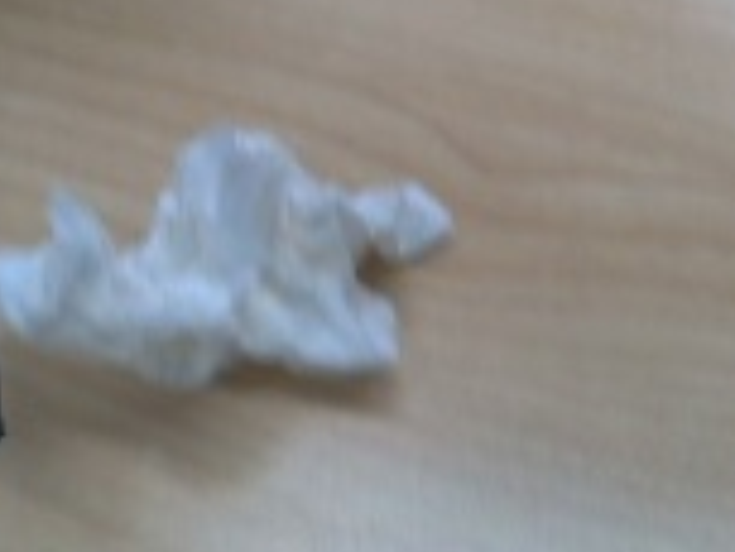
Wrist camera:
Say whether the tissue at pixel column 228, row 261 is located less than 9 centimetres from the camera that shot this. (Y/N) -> N.
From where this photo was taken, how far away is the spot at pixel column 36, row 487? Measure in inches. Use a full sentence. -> The spot at pixel column 36, row 487 appears at a camera distance of 6.3 inches.
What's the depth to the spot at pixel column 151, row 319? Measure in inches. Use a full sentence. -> The distance between the lens and the spot at pixel column 151, row 319 is 6.1 inches.
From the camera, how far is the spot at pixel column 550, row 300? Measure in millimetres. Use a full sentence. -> The spot at pixel column 550, row 300 sits 178 millimetres from the camera.
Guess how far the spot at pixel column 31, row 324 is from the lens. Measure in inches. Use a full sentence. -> The distance from the camera to the spot at pixel column 31, row 324 is 6.0 inches.
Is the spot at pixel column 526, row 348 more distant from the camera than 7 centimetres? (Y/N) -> Y.
